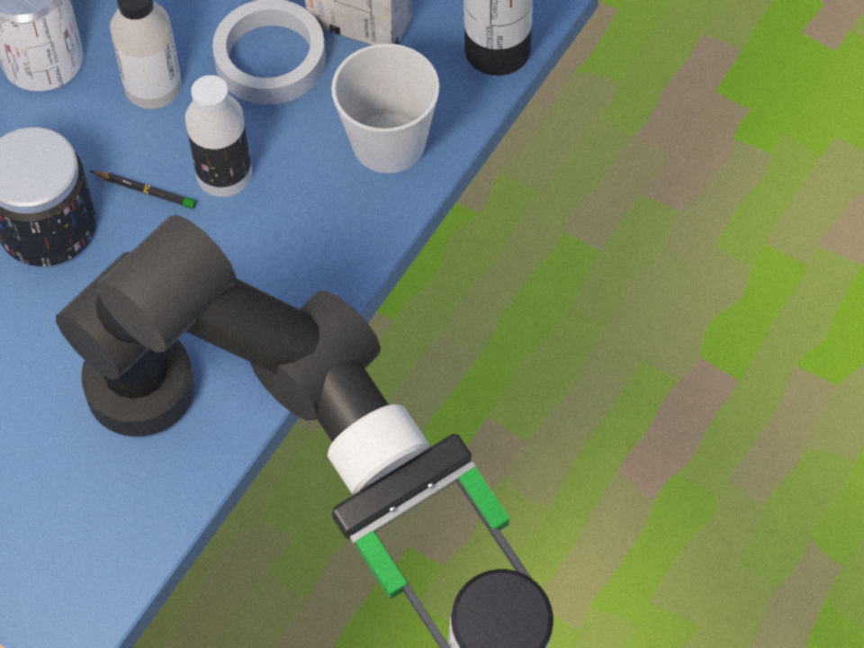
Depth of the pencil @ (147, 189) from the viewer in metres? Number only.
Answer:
2.02
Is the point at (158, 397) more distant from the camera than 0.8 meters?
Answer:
Yes
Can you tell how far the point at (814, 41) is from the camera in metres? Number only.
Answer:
2.95
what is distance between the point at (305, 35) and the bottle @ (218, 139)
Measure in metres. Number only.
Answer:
0.20
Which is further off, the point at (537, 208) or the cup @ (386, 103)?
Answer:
point at (537, 208)
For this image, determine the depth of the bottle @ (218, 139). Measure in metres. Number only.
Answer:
1.95
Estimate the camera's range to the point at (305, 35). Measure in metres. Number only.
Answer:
2.10
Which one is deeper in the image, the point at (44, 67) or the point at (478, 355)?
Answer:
point at (478, 355)
